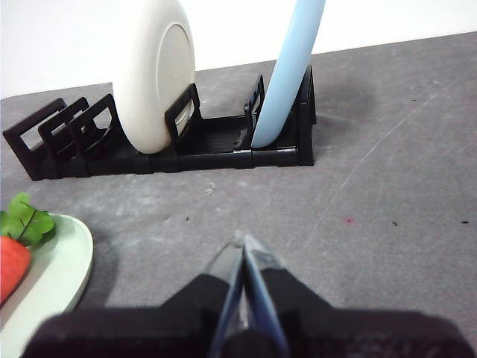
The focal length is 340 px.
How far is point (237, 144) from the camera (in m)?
0.428
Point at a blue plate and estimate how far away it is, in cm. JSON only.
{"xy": [294, 59], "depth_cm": 27.8}
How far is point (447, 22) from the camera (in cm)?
63.6
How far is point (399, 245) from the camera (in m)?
0.266
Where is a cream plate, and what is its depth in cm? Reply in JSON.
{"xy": [52, 286], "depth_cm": 30.1}
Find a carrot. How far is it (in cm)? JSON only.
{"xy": [16, 256], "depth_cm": 30.6}
